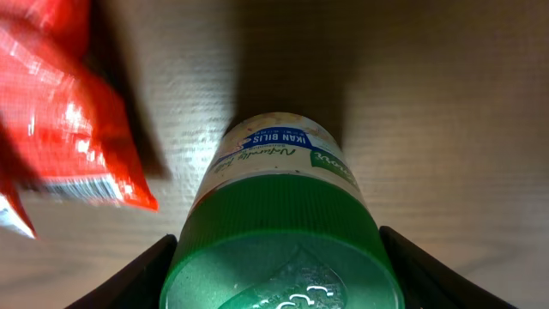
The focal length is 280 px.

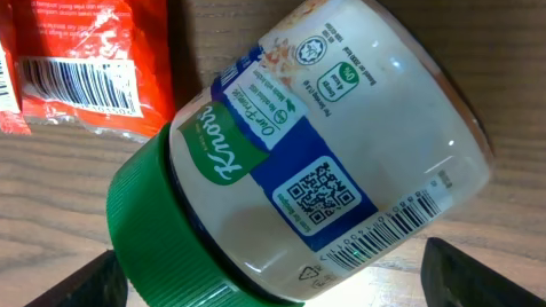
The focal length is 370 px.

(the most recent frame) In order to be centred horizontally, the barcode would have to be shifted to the right.
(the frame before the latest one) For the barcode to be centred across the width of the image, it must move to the right.
